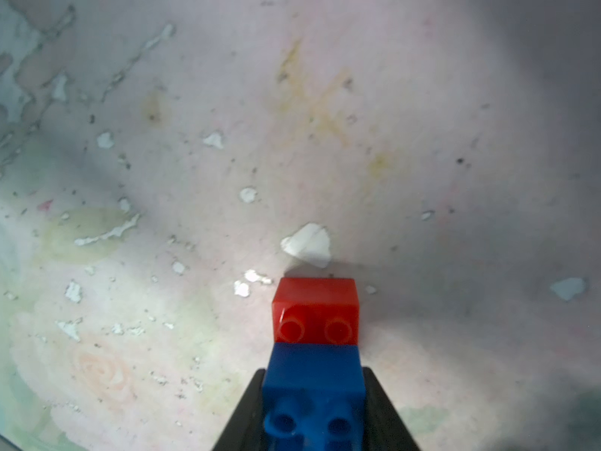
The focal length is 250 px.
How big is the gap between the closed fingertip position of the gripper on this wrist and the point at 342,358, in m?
0.02

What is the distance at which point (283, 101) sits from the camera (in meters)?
0.10

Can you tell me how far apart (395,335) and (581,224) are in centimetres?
7.8

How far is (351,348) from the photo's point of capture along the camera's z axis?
89 millimetres

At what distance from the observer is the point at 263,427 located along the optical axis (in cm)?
8.0

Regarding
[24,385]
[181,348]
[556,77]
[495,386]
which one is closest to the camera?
[556,77]

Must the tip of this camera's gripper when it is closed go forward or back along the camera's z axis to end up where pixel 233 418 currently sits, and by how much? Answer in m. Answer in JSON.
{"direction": "back", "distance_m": 0.023}

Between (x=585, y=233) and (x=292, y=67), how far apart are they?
119mm

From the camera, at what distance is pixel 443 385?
0.11 meters

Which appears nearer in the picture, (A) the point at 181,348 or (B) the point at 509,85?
(B) the point at 509,85

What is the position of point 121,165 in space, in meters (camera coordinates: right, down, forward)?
(-0.077, -0.024, 0.112)

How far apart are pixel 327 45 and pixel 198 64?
4.8 cm

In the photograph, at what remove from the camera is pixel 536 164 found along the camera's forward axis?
0.283 ft

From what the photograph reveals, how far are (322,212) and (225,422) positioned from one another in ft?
0.41

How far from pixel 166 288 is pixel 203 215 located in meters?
0.04

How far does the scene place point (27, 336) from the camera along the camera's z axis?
148mm

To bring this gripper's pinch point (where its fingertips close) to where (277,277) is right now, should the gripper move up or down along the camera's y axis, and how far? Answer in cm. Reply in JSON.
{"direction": "up", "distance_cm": 3.1}

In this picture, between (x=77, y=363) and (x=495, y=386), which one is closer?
(x=495, y=386)

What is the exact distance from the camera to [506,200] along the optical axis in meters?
0.09

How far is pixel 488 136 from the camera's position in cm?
8.7

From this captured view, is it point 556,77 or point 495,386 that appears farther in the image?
point 495,386

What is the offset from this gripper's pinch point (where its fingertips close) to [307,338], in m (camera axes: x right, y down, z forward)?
(-0.001, -0.015, -0.002)

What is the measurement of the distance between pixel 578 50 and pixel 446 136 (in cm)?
4.2

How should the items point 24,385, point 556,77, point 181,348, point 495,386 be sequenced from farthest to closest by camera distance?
point 24,385 → point 181,348 → point 495,386 → point 556,77

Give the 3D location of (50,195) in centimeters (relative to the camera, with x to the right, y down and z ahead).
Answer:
(-11.7, -1.3, 12.2)

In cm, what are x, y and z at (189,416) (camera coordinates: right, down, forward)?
(-6.3, 10.2, 14.4)

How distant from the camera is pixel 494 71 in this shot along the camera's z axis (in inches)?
3.24
